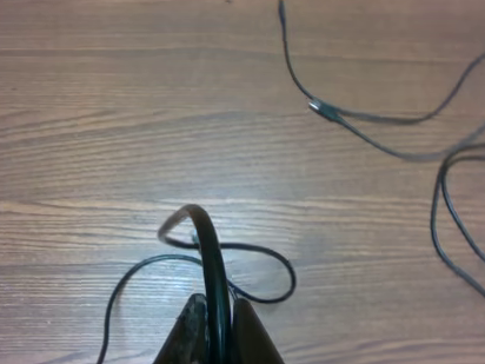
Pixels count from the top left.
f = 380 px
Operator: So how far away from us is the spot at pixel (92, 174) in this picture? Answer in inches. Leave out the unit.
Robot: 17.9
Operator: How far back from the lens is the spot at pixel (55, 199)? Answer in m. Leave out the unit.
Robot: 0.441
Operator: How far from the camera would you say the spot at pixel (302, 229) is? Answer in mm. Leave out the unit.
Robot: 460
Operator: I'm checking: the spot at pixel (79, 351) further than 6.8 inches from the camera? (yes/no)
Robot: yes
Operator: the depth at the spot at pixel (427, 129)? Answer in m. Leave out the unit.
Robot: 0.523
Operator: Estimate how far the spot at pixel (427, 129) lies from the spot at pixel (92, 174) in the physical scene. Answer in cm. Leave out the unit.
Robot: 44.2
